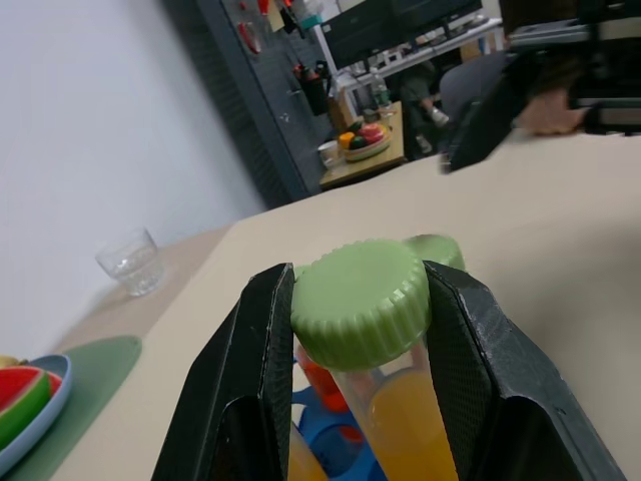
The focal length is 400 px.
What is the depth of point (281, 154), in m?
1.098
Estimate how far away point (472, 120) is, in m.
0.167
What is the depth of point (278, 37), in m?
1.260
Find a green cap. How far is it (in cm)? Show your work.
Location: (362, 298)
Endpoints: (291, 312), (428, 298)
Size in the image = sqrt((428 - 291)**2 + (312 - 298)**2) = 138 px
True size ~ 2.9 cm
Depth = focal length * true size / size in the image = 400 * 2.9 / 138 = 8.4 cm
